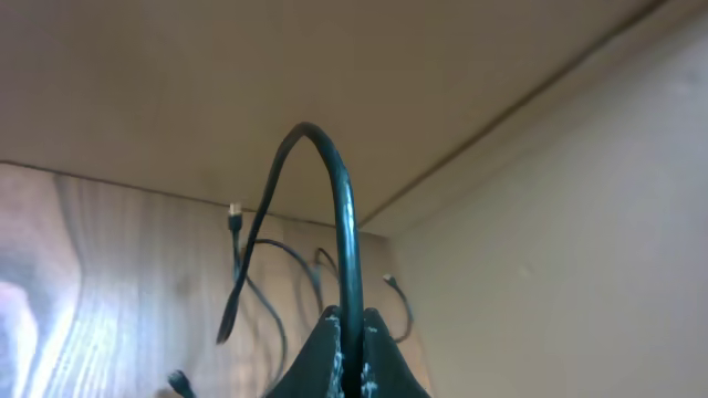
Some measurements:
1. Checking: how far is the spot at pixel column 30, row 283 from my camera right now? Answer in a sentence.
Relative to the camera, the spot at pixel column 30, row 283 sits at a depth of 36.6 centimetres.
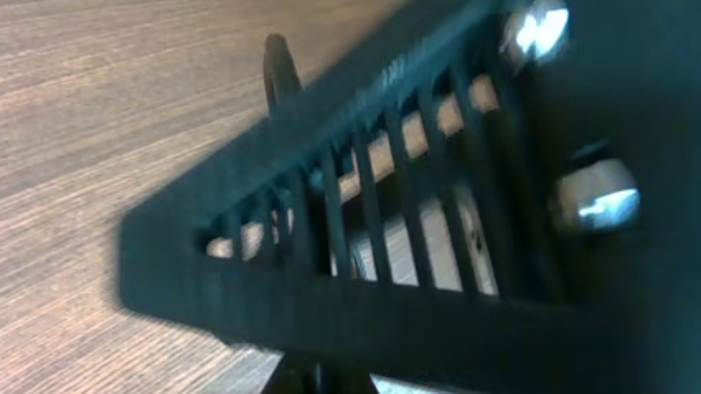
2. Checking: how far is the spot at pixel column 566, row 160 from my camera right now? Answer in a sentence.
Relative to the camera, the spot at pixel column 566, row 160 sits at a depth of 5.7 centimetres.
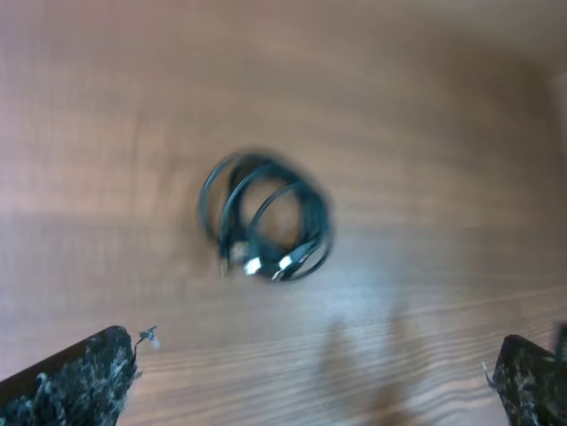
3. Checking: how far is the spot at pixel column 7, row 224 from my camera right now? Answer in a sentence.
Relative to the camera, the spot at pixel column 7, row 224 sits at a depth of 29.8 centimetres.
